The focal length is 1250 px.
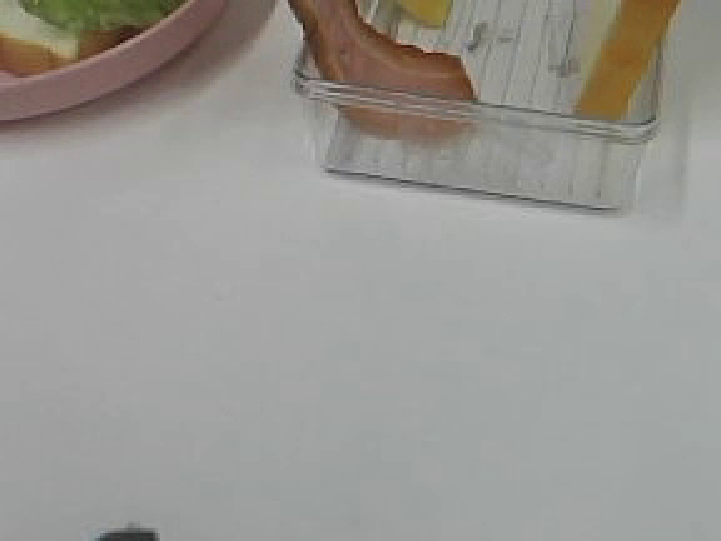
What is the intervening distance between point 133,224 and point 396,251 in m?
0.10

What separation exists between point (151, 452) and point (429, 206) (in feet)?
0.45

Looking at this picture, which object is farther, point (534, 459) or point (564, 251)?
point (564, 251)

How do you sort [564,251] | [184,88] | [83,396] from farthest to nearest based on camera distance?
[184,88] → [564,251] → [83,396]

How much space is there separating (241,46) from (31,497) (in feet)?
0.71

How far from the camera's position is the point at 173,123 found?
19.92 inches

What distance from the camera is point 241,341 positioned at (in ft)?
1.43

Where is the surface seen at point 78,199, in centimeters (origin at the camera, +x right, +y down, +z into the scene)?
(-10.3, -2.6, 48.2)

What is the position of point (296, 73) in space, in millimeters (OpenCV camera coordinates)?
(-22, -70, 453)

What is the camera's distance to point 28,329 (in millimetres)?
444

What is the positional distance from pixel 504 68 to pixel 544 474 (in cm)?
19.5

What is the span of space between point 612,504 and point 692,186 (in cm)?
14.6

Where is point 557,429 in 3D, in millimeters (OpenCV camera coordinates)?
(64, 52, 406)

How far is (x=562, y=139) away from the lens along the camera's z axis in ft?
1.47

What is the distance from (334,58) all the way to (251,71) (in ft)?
0.23

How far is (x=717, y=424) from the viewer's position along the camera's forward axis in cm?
40.4

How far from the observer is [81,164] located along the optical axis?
0.49m

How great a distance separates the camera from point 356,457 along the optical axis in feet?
1.32

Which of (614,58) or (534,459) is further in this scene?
(614,58)

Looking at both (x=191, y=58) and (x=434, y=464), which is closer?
(x=434, y=464)

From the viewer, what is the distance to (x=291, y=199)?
0.48 meters

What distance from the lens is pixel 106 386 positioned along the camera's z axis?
42.6cm

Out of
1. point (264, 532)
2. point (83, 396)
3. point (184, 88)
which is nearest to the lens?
point (264, 532)
